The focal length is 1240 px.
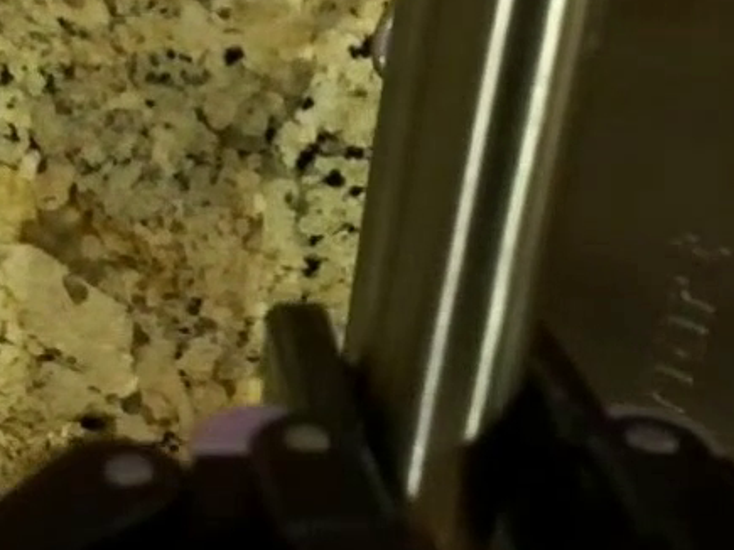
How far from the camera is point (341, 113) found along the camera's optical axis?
0.452 meters

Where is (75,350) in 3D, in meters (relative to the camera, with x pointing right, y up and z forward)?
(-0.113, -0.029, 0.469)

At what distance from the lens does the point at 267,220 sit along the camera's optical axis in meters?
0.463

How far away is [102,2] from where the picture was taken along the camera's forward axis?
0.424m

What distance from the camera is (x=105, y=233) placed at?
0.454 meters

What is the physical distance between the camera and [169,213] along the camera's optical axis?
1.494 ft

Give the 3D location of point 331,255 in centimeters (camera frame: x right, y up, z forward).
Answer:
(-1.4, 0.7, 47.2)

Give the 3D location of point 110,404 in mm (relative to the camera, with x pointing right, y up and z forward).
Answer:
(-102, -51, 480)

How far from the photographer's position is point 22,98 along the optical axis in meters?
0.430

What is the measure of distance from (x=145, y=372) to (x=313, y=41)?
0.469ft

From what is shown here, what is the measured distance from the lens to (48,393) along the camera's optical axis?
475 millimetres

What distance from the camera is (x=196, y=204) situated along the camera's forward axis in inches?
17.95

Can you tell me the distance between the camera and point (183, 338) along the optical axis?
475 mm

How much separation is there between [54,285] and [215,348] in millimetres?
67
